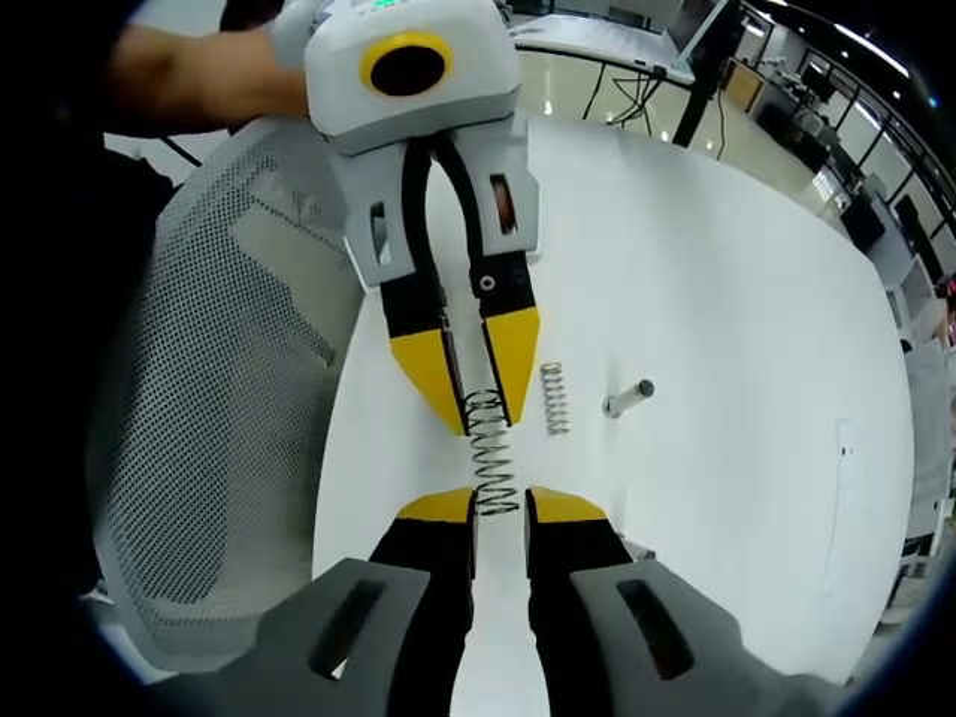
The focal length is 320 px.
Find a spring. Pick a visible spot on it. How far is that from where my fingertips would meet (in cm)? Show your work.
Where the fingertips would meet: at (498, 498), depth ≈ 12.5 cm
Spring: at (553, 374), depth ≈ 23.4 cm
Ahead = object depth - fingertip depth = 23.4 - 12.5 = 10.9 cm
Right of the fingertips ≈ 4.4 cm
Down from the fingertips ≈ -4.7 cm
Straight-line distance = sqrt(ahead^2 + right^2 + down^2) = sqrt(10.9^2 + 4.4^2 + (-4.7)^2) = 12.7 cm
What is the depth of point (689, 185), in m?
0.336
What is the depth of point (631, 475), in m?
0.205
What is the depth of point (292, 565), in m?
0.194
